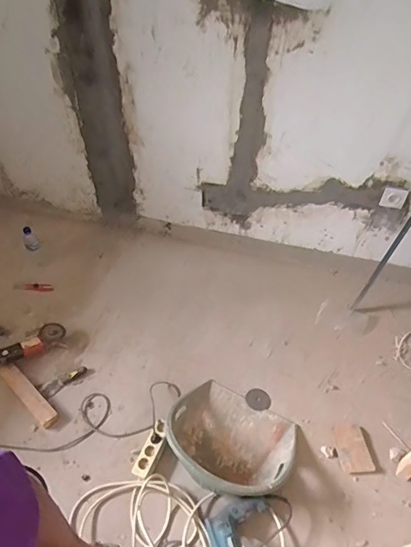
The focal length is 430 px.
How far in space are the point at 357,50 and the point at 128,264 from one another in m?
1.277

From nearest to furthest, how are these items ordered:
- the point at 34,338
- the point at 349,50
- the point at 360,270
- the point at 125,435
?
the point at 349,50 → the point at 125,435 → the point at 34,338 → the point at 360,270

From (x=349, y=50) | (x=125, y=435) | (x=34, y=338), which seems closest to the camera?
(x=349, y=50)

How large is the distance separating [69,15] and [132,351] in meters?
1.229

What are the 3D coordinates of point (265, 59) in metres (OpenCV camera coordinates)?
(0.203, -0.719, 1.441)

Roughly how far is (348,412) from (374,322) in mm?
475

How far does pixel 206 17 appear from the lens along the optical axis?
54.61 inches

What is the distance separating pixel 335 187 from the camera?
1739 millimetres

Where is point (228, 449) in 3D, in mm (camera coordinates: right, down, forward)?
(82, 614, 1501)

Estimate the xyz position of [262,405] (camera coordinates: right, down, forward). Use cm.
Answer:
(21.1, 49.1, 160.2)

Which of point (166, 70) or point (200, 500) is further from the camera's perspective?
point (166, 70)

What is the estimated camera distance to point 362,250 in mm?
1951

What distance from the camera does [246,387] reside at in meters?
1.656

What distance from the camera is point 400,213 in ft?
5.733

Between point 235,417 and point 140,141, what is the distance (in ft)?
3.840

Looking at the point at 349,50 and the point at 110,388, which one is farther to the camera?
the point at 110,388

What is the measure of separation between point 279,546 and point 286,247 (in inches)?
48.87

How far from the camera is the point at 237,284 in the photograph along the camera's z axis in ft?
6.365

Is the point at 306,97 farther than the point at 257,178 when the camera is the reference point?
No

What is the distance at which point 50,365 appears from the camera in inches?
65.94

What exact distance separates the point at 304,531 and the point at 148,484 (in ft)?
1.649

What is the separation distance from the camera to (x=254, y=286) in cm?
194.9

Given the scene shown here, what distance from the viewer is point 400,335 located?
1841mm
